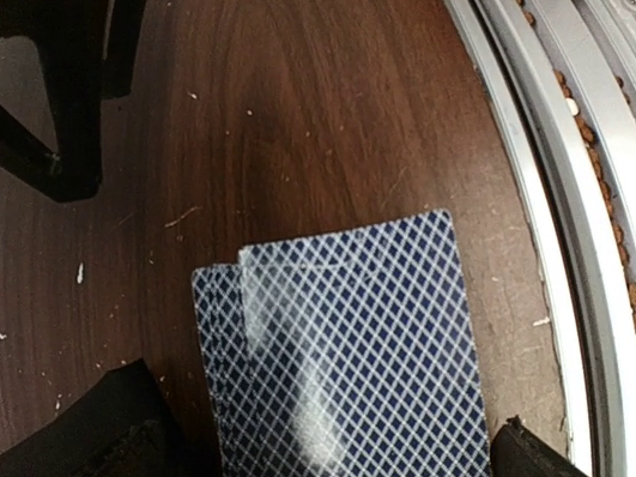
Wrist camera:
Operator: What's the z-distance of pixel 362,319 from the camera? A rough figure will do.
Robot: About 107 mm
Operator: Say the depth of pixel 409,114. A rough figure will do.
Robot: About 144 mm
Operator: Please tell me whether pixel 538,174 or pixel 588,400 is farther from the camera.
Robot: Pixel 538,174
